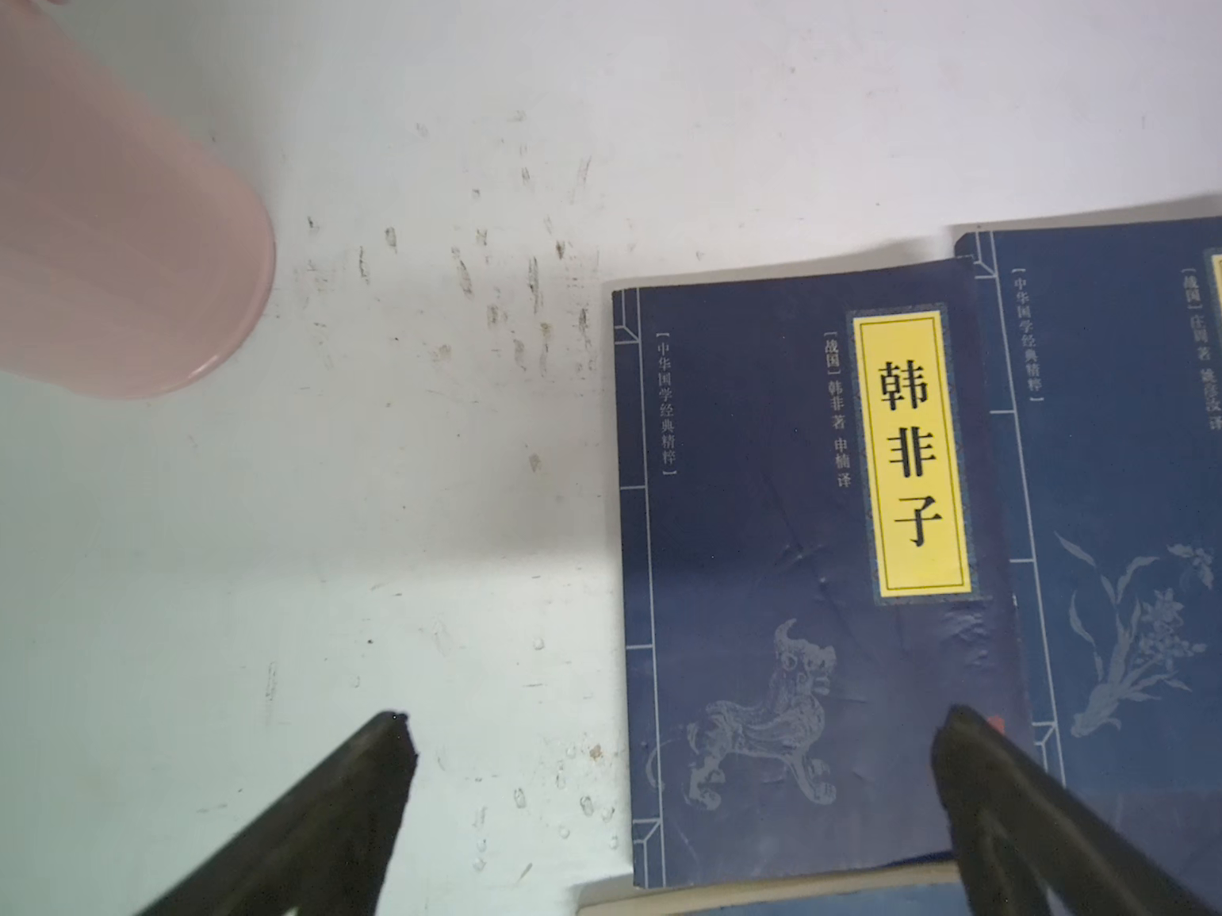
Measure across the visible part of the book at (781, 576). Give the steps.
Physical size ≈ 12.8 cm
Opposite edges: (623, 590), (1007, 557)
Size in pixels = sqrt((1007 - 623)^2 + (590 - 557)^2) = 385 px
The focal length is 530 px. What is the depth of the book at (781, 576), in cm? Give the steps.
Distance from the camera = focal length * physical size / size in pixels = 530 * 12.8 / 385 = 17.6 cm
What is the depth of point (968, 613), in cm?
17.5
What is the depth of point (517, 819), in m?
0.172
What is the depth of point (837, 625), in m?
0.175
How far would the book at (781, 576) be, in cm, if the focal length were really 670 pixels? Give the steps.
Distance from the camera = focal length * physical size / size in pixels = 670 * 12.8 / 385 = 22.3 cm
